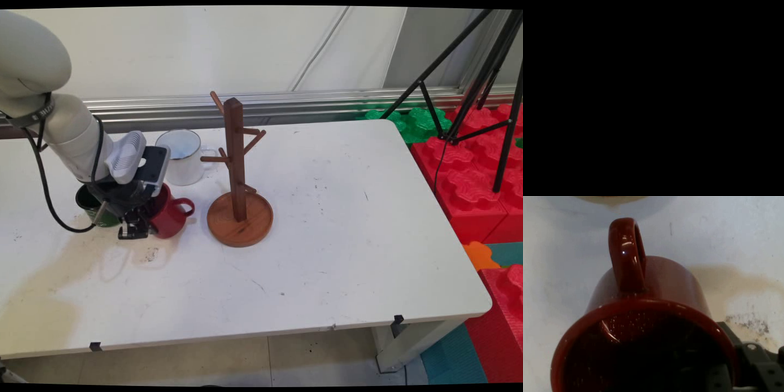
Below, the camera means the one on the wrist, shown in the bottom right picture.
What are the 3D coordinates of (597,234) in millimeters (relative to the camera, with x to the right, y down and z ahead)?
(-46, -49, 252)

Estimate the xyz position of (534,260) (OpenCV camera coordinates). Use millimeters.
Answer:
(-101, -29, 264)

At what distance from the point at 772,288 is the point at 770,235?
41mm

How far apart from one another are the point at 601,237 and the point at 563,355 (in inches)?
5.45

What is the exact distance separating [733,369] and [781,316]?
0.125m

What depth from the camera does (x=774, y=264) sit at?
0.775 ft

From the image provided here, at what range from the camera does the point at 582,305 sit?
26.4 centimetres

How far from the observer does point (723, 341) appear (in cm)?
13.3

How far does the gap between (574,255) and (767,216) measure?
157 mm

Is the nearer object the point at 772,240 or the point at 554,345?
the point at 772,240

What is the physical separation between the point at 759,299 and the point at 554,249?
0.173m

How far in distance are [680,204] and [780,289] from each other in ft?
0.337

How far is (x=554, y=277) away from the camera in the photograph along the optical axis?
264mm

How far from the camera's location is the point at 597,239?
0.830 ft

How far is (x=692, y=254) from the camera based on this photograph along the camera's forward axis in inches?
9.60

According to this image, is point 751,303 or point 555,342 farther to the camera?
point 555,342

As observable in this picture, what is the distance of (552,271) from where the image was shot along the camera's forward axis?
0.864 ft

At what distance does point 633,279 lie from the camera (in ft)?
0.411

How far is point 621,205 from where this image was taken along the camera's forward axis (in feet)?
0.805

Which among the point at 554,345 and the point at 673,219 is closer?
the point at 673,219

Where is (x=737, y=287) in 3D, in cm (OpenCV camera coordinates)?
(6.7, -0.5, 24.3)
